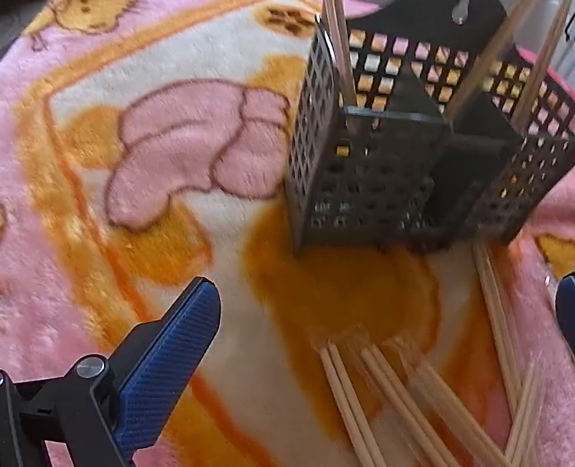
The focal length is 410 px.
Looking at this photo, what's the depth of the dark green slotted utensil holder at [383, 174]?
21cm
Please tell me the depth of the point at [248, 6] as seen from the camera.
46cm
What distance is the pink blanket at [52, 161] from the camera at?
26cm
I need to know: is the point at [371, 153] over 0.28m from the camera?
No
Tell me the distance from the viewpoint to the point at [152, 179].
27cm
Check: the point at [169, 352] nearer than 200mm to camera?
Yes
